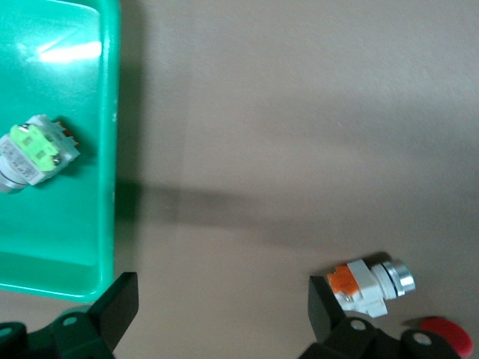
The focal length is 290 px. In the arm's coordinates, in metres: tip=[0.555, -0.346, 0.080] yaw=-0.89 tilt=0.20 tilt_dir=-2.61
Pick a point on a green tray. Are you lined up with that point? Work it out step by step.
Green tray: at (60, 45)
Spot straight below the gripper: (232, 227)
Gap right in the image ≈ -0.118 m
Gap up in the image ≈ 0.145 m
Image right, in the arm's axes = (cos(yaw), sin(yaw)) = (cos(-0.89), sin(-0.89)) = (0.629, -0.777)
Image up, in the arm's axes = (-sin(yaw), cos(yaw)) = (0.777, 0.629)
Move = gap right × image right + gap up × image up = -0.118 × (0.629, -0.777) + 0.145 × (0.777, 0.629) = (0.038, 0.183) m
Goal = tip + move = (0.555, -0.346) + (0.038, 0.183) = (0.593, -0.163) m
Length of the move = √(0.038² + 0.183²) = 0.187 m
Lined up (within 0.02 m)? 0.187 ≥ 0.02, so no
